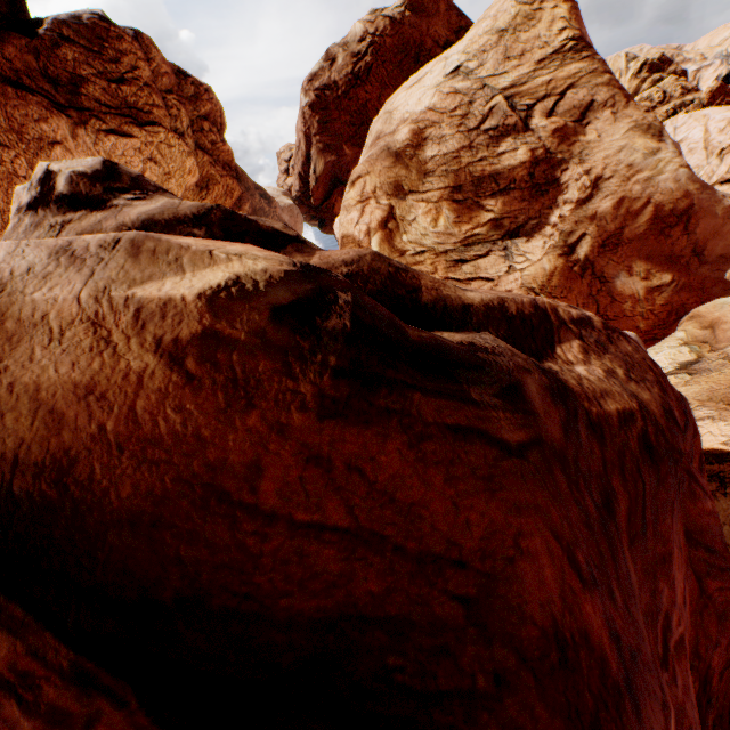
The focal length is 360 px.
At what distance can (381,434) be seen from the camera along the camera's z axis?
275 centimetres

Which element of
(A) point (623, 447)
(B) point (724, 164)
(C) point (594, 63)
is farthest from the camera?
(B) point (724, 164)

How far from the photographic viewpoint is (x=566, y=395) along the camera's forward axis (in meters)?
5.44

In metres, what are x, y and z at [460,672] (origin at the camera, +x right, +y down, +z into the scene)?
(0.73, 2.35, 2.79)

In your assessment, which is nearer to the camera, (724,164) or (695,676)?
(695,676)

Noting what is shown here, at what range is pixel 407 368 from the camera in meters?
3.18

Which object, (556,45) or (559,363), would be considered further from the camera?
(556,45)

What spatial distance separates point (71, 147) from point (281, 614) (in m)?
27.3

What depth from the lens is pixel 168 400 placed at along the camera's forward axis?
2.53 m

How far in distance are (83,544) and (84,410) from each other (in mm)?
880

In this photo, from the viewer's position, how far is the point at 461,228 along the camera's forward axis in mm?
25594

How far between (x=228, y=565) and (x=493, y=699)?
2263 mm

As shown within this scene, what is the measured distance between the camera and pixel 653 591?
5227 mm

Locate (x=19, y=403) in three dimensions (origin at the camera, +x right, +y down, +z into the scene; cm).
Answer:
(-237, 26, 251)

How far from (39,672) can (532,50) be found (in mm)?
37058

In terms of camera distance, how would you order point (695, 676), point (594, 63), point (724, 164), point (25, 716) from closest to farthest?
point (25, 716) → point (695, 676) → point (594, 63) → point (724, 164)

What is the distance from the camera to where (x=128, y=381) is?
254 centimetres

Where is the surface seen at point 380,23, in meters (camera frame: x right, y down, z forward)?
(1.77, -39.34, 42.03)

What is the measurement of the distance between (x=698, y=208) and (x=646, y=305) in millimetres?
5811

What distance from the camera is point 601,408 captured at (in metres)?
5.67

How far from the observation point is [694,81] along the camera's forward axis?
251 feet

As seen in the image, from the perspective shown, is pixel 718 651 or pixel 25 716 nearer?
pixel 25 716

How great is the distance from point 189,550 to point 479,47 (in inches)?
1458
